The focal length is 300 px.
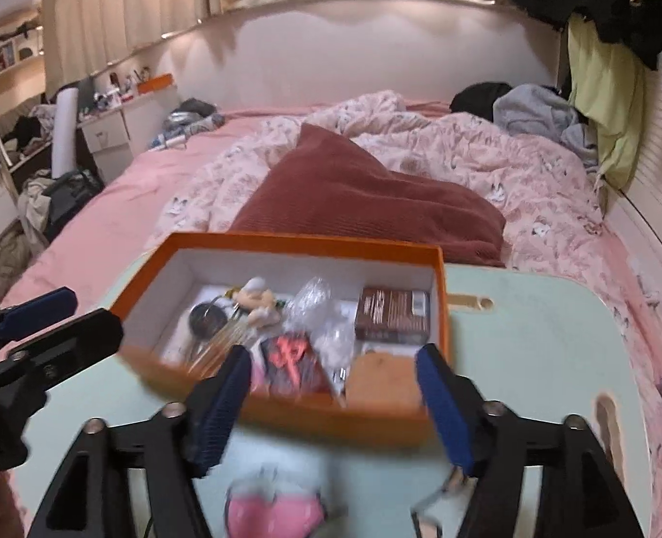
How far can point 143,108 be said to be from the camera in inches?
42.32

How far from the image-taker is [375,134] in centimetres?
82.6

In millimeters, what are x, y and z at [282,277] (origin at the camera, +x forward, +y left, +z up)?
(255, 42, -7)

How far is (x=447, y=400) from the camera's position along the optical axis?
0.263 feet

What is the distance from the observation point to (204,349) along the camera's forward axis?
225mm

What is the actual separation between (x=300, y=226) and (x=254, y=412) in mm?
205

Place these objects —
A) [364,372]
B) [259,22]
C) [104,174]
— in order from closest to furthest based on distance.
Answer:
[364,372]
[259,22]
[104,174]

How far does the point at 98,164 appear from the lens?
1168 millimetres

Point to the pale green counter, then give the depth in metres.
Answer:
(528,354), 0.202 metres

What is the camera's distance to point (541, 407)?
6.53 inches

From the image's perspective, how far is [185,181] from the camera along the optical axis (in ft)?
2.83

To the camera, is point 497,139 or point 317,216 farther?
point 497,139

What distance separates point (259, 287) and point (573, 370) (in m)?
0.28

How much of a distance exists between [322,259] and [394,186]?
0.16 meters

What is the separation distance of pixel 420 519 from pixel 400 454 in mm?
48

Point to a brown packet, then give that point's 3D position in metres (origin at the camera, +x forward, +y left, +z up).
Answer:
[392, 315], at (0.221, -0.047, -0.035)

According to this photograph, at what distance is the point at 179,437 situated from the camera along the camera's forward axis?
0.07m

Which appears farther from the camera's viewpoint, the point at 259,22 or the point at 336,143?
the point at 259,22

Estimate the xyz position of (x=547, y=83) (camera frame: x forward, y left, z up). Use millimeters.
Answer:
(825, -907, 783)
